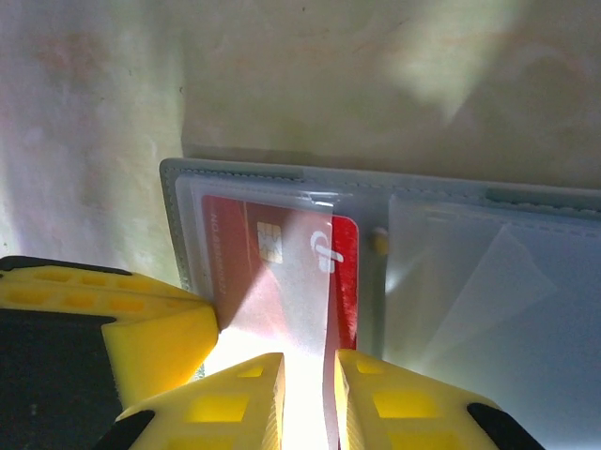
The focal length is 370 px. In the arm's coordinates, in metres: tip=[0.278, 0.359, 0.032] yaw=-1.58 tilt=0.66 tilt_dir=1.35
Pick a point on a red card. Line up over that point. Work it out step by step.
Red card: pixel (272, 253)
Going straight down, the gripper lands at: (327, 352)
Error right in the image: about -0.017 m
Error up in the image: about 0.026 m
Image right, in the arm's axes = (cos(yaw), sin(yaw)) = (cos(-1.58), sin(-1.58)) = (-0.009, -1.000)
Image up, in the arm's axes = (-sin(yaw), cos(yaw)) = (1.000, -0.009)
Move = error right * image right + error up * image up = -0.017 * (-0.009, -1.000) + 0.026 * (1.000, -0.009) = (0.026, 0.017) m
New position = tip + move = (0.278, 0.359) + (0.026, 0.017) = (0.304, 0.376) m
Distance to move = sqrt(0.026^2 + 0.017^2) = 0.031 m
Already lined up (within 0.02 m)? 0.031 >= 0.02, so no
